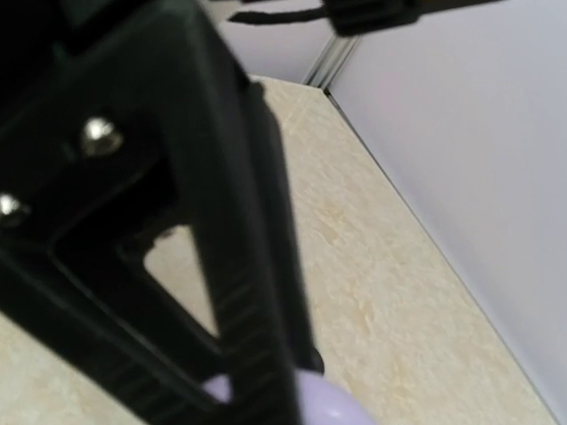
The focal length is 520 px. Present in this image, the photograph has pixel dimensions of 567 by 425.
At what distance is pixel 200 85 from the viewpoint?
0.08 meters

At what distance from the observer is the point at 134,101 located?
0.08 meters

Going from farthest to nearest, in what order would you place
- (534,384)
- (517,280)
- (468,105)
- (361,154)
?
(361,154) > (468,105) > (517,280) > (534,384)

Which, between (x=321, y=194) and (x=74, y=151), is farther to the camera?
(x=321, y=194)

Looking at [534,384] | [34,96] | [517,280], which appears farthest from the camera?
[517,280]

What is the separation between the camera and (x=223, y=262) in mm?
80

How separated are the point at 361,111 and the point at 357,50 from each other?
0.11 m

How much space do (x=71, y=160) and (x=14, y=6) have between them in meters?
0.03

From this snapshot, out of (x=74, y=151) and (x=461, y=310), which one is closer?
(x=74, y=151)

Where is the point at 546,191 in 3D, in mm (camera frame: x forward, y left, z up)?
(632, -343, 27)

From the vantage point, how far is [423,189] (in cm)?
78.7

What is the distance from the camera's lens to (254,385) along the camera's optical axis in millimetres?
81

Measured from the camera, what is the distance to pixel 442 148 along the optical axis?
0.76m

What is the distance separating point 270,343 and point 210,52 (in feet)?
0.15

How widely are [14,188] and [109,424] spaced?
0.31 m

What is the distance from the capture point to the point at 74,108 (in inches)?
3.01

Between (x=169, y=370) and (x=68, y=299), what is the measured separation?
2.2 cm

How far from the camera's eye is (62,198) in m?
0.09

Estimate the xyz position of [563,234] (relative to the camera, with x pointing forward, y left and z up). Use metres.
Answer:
(0.612, -0.357, -0.030)

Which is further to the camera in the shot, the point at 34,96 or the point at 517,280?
the point at 517,280

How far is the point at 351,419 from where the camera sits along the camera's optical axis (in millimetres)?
91

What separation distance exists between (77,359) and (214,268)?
0.03 meters

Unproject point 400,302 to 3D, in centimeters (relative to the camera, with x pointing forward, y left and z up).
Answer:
(59.3, -13.7, -10.6)
